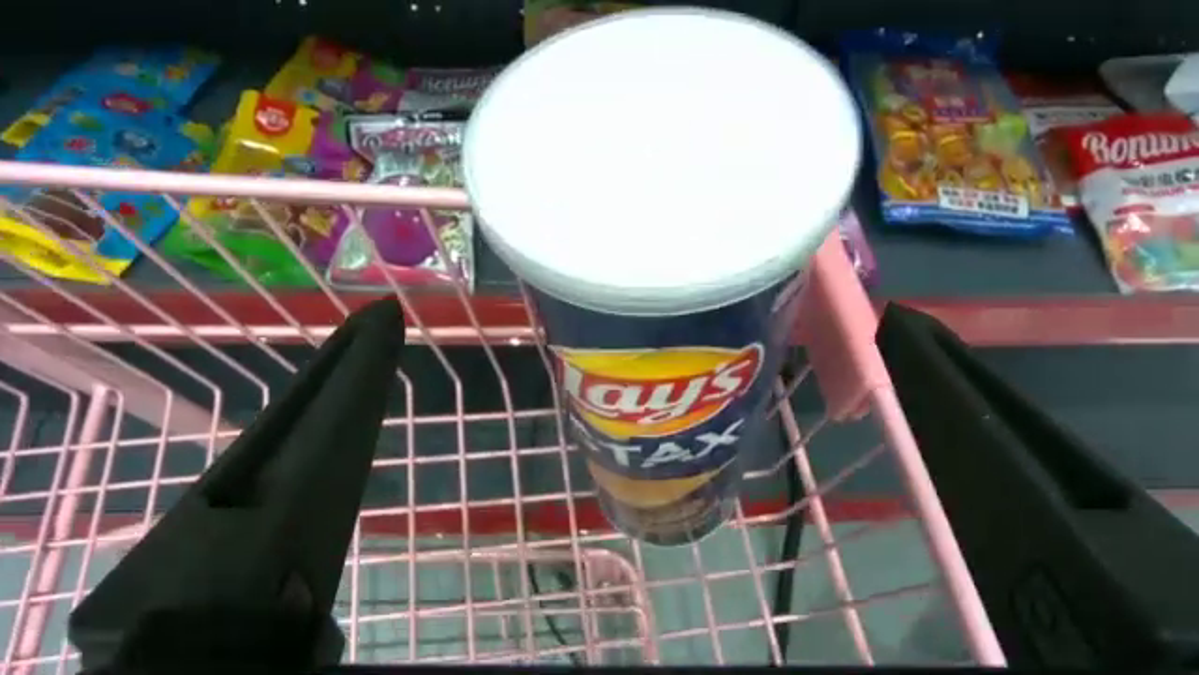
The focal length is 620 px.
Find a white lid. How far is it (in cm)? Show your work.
Pixel: (664, 134)
Endpoints: (463, 161), (857, 161)
Size in the image = 857 - 463 = 394 px
Real size ≈ 7.0 cm
Distance from the camera = focal length * real size / size in the image = 620 * 7.0 / 394 = 11.0 cm
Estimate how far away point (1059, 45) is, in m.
0.630
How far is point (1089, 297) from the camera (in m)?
0.490
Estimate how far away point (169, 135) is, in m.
0.496
